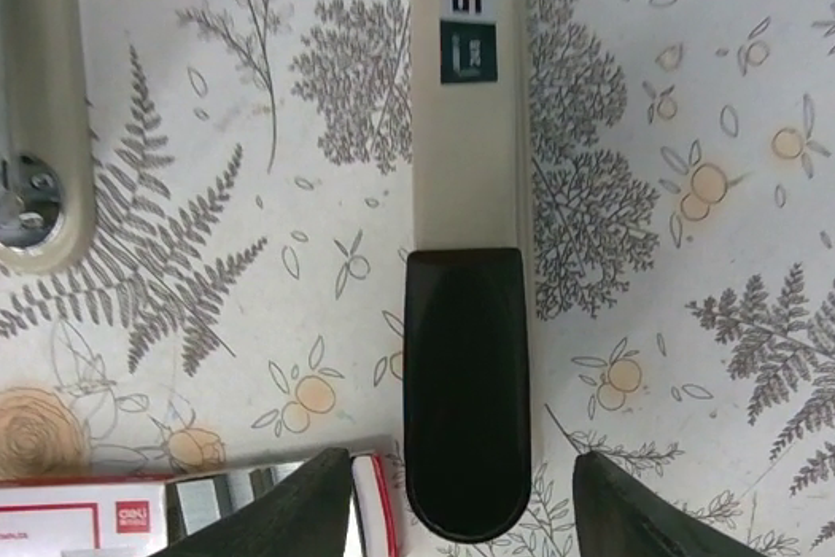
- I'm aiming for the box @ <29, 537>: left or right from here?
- Left.
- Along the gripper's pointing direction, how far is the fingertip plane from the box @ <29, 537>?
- About 1.4cm.
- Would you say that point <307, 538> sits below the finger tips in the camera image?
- Yes.
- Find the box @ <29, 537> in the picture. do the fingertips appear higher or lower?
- Higher.
